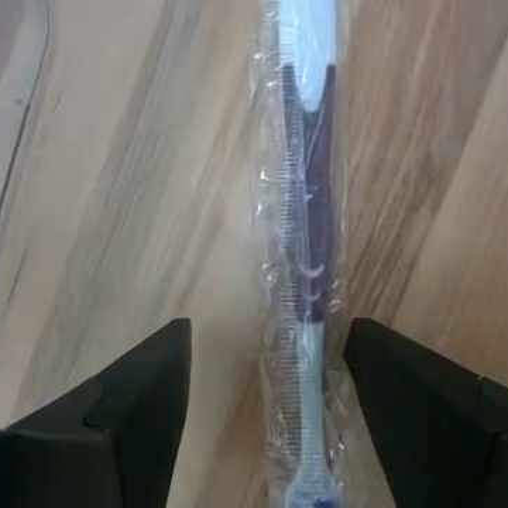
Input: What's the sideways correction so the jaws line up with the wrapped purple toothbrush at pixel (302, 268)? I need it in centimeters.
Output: right by 0.4
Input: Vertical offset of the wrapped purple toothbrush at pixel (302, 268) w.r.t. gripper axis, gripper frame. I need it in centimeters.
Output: up by 1.9
